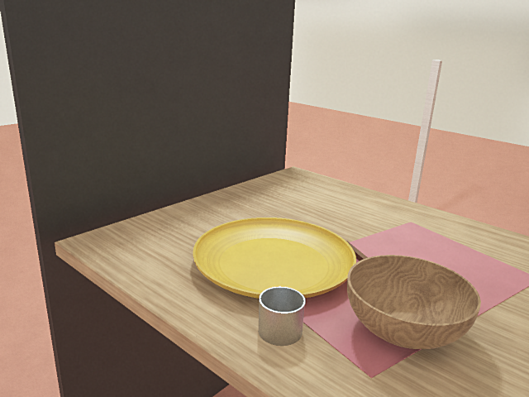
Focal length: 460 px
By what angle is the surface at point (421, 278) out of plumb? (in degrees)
22 deg
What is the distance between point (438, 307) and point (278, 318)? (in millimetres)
241mm
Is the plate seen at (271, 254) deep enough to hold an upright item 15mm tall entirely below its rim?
Yes
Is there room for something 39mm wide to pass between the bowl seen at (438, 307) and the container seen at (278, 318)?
Yes
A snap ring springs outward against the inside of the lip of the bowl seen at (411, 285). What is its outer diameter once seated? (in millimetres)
163mm
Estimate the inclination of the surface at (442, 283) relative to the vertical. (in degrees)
16 deg
